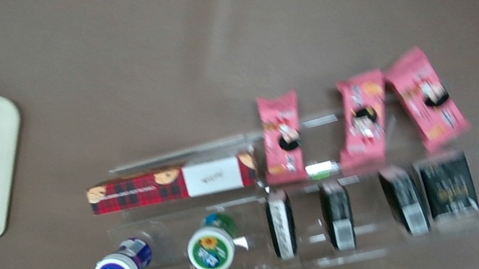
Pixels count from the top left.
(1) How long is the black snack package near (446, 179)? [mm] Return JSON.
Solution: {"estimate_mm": 75}
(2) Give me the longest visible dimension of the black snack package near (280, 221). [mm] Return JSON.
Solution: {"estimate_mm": 84}
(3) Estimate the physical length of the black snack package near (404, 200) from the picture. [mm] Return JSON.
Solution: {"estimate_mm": 86}
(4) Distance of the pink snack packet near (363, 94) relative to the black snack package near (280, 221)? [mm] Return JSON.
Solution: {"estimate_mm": 203}
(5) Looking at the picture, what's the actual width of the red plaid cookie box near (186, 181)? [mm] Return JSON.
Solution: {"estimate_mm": 42}
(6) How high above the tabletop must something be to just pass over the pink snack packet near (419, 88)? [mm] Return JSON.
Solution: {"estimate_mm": 66}
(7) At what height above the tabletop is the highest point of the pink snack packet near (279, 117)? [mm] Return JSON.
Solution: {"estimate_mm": 65}
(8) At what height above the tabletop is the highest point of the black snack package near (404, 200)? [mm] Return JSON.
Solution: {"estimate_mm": 145}
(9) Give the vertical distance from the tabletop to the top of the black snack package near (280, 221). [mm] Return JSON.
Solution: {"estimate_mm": 145}
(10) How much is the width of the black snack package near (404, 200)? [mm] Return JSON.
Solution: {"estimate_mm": 35}
